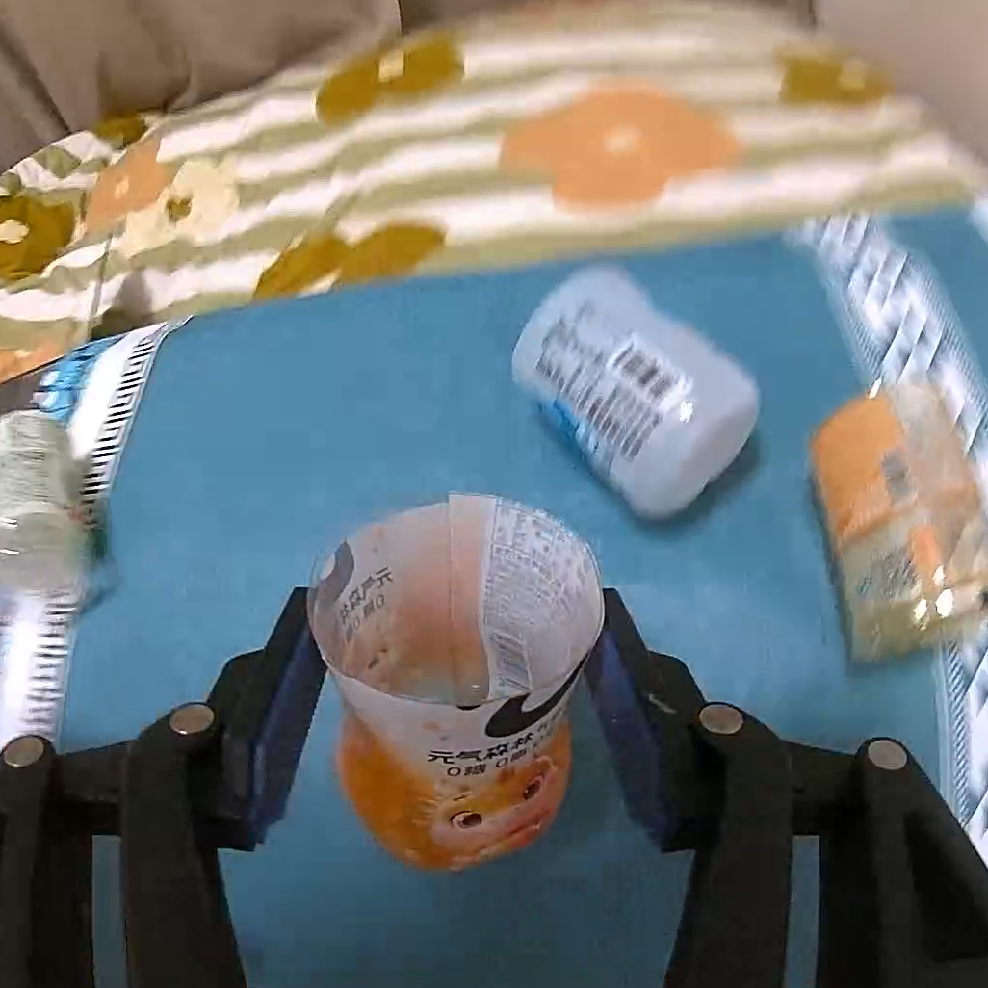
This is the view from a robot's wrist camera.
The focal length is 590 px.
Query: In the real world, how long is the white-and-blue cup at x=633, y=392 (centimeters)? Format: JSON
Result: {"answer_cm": 9.1}
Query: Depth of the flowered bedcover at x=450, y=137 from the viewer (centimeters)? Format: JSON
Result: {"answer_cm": 72.2}
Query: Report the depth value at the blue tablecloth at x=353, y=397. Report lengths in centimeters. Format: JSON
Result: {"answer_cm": 28.7}
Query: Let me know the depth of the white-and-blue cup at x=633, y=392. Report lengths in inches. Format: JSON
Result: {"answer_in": 7.1}
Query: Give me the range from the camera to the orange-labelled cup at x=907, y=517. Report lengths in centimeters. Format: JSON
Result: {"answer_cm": 13.5}
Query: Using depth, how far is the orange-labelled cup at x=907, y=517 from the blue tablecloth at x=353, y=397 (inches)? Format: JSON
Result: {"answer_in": 9.5}
